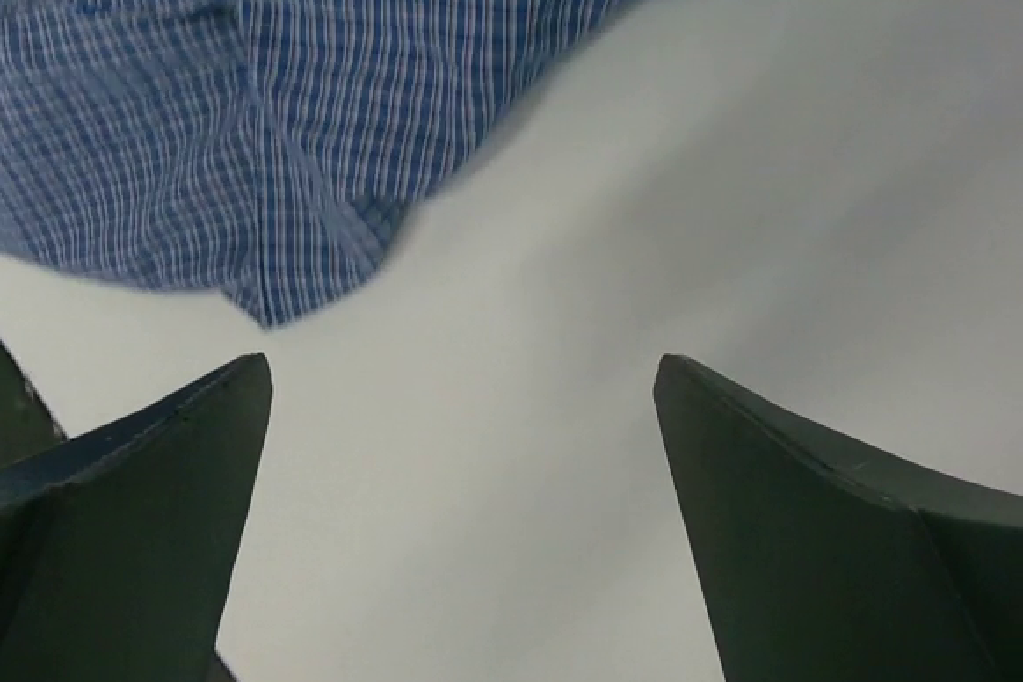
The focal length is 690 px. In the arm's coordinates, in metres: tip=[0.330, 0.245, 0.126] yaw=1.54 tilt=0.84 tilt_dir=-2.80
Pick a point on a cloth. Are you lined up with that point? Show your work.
Cloth: pixel (201, 76)
Going straight down, the gripper lands at: (579, 304)
Gap right in the picture ≈ -0.161 m
Gap up in the picture ≈ 0.092 m
Picture right, in the arm's axes = (cos(yaw), sin(yaw)) = (cos(1.54), sin(1.54)) = (0.031, 1.000)
Picture up, in the arm's axes = (-sin(yaw), cos(yaw)) = (-1.000, 0.031)
Move = gap right × picture right + gap up × picture up = -0.161 × (0.031, 1.000) + 0.092 × (-1.000, 0.031) = (-0.097, -0.158) m
Goal = tip + move = (0.330, 0.245) + (-0.097, -0.158) = (0.233, 0.087) m
Distance to move = √((-0.097)² + (-0.158)²) = 0.185 m
Lined up (within 0.02 m)? 0.185 ≥ 0.02, so no
